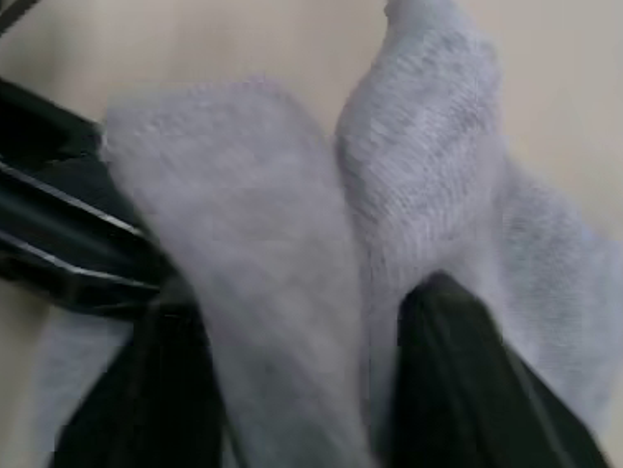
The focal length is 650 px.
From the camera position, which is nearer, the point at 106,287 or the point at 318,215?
the point at 318,215

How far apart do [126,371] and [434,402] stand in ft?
0.10

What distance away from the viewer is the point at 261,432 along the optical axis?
0.07 metres

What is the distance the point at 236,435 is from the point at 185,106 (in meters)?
0.04

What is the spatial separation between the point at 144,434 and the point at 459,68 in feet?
0.20

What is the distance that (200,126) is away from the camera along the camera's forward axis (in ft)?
0.23

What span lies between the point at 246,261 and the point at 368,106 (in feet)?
0.10

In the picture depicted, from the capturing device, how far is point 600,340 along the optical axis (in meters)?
0.11

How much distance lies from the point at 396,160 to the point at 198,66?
0.328 feet

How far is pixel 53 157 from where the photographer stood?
0.11 metres

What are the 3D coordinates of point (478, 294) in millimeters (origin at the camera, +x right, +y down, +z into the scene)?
(25, 9, 99)

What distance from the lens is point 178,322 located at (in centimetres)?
6.3

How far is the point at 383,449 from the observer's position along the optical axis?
2.84 inches

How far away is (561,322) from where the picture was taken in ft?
0.37

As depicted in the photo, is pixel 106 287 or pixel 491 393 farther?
pixel 106 287

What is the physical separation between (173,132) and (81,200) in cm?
4.9

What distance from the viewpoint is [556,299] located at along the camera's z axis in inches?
4.51

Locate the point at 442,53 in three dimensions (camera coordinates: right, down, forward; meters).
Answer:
(0.018, -0.024, 0.088)

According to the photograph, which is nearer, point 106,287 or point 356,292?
point 356,292

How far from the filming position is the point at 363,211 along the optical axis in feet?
0.25

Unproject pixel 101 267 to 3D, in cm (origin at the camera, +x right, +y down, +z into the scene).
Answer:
(-3.6, 0.6, 10.9)
